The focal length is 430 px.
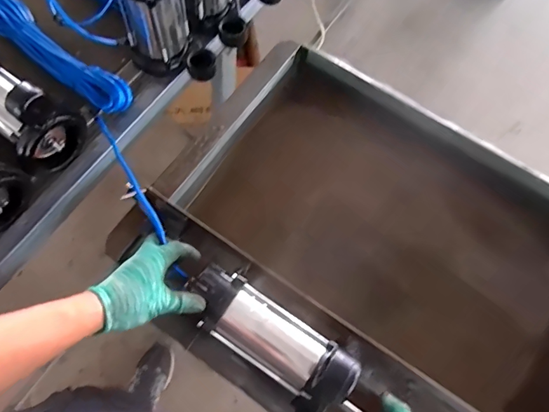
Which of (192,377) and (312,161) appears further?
(192,377)

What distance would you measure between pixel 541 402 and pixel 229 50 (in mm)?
886

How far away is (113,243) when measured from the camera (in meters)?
0.700

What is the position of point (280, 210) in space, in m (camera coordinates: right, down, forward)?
(0.010, 0.007, 0.930)

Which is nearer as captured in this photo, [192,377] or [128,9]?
[128,9]

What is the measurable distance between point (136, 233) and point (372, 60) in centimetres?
169.8

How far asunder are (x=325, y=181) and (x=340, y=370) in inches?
19.18

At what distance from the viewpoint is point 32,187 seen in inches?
26.53

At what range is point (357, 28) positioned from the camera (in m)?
1.879

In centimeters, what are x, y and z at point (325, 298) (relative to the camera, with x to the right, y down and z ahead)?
(10.0, 18.4, 89.3)

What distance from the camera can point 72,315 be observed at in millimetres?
456

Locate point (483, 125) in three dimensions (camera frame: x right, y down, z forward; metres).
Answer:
(0.645, -0.254, 1.389)

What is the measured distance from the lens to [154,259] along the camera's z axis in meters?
0.549

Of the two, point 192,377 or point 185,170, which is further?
point 192,377

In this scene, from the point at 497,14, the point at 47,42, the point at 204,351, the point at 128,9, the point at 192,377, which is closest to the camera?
the point at 204,351

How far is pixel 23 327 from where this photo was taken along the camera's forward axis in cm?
42.5

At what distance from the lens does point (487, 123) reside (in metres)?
1.391

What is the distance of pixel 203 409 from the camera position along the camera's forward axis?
1.337 metres

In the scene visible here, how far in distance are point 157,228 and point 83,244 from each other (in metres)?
0.999

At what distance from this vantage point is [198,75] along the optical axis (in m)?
0.801

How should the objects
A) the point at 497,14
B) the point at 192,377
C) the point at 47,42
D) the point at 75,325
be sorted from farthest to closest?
the point at 497,14
the point at 192,377
the point at 47,42
the point at 75,325

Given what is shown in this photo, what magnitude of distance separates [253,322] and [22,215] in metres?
0.419

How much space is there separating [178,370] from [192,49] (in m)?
0.999
